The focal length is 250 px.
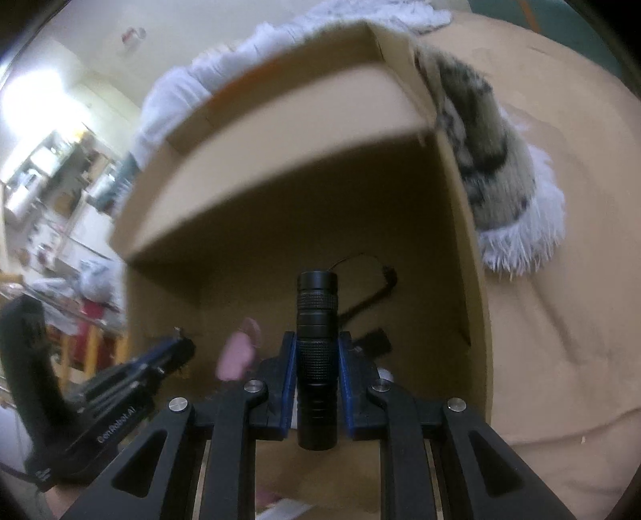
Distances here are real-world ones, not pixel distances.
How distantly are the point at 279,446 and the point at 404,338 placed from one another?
0.163m

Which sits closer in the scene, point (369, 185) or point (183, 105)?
point (369, 185)

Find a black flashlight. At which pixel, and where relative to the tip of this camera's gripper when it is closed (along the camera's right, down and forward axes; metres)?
(316, 352), offset (-0.002, -0.003, -0.021)

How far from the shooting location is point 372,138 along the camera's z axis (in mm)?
94

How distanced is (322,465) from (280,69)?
0.391m

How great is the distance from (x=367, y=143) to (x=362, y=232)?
10.7 cm

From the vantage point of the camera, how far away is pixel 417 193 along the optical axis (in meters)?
0.144

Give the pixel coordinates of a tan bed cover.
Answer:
[561, 320]

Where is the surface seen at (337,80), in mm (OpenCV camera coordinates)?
(16, -171, 162)

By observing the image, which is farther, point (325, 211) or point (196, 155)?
point (196, 155)

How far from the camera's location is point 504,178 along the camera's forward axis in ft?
0.494

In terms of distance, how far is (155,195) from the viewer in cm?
23.8

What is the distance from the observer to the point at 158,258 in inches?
7.86

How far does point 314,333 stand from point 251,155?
0.387ft

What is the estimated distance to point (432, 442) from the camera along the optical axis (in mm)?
63

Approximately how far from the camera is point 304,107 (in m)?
0.151

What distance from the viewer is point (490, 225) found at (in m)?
0.165

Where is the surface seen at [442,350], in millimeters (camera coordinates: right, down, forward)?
(94, 55, 165)

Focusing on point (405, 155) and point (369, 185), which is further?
point (369, 185)
